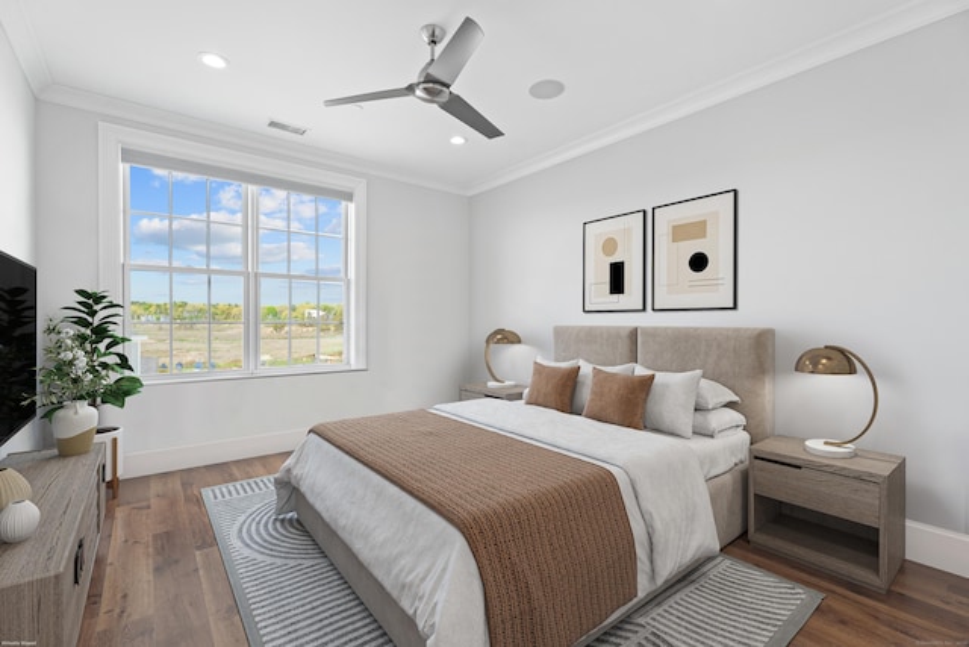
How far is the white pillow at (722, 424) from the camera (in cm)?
271.3
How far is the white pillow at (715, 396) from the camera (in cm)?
278.1
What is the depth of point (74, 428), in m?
2.400
